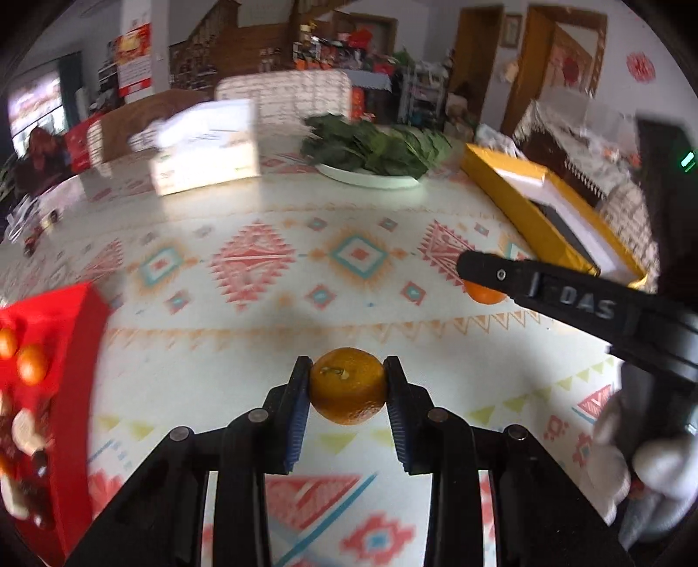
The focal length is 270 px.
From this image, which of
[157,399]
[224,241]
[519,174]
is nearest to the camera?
[157,399]

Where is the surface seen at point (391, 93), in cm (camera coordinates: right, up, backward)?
(61.4, 282.3, -297.1)

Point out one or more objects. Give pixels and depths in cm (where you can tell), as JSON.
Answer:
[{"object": "red box", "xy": [81, 349]}, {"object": "small orange", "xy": [347, 385], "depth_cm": 9.5}]

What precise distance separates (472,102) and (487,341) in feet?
11.86

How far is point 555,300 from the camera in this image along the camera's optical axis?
0.07 metres

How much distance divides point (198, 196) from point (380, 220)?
22.3 centimetres

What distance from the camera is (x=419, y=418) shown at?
0.238ft

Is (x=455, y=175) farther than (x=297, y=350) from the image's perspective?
Yes

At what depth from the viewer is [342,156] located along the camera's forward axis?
0.953 feet

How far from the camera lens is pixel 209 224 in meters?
0.24

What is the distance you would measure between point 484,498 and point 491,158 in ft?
1.62

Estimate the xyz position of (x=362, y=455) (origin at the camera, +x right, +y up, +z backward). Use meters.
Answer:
(0.008, -0.087, -0.126)

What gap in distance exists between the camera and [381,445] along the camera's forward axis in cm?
13.0

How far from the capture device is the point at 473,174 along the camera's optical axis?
36.6 cm

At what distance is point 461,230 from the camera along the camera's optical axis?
27.0 centimetres

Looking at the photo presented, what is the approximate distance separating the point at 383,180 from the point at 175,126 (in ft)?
0.92

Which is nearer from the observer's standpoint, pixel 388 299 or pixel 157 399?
pixel 157 399

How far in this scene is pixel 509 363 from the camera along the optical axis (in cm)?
16.8
